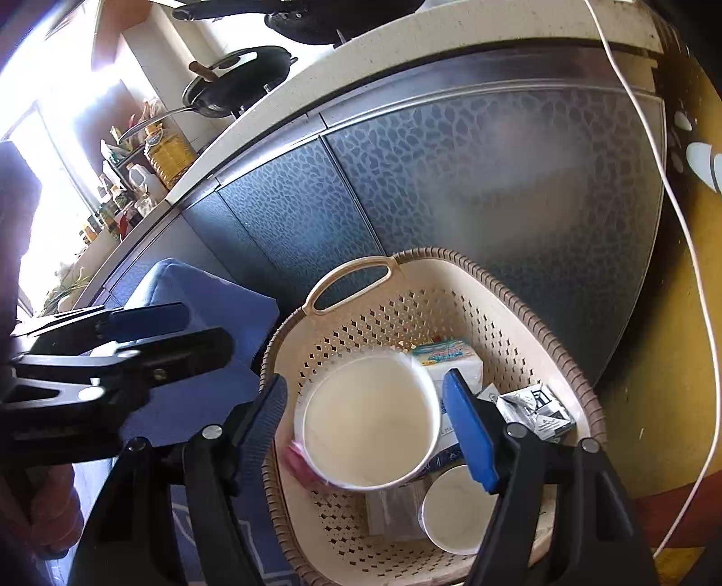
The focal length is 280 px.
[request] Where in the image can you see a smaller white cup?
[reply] (456, 509)
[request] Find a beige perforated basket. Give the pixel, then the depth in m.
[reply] (510, 307), 0.19 m
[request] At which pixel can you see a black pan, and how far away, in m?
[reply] (235, 85), 0.45 m
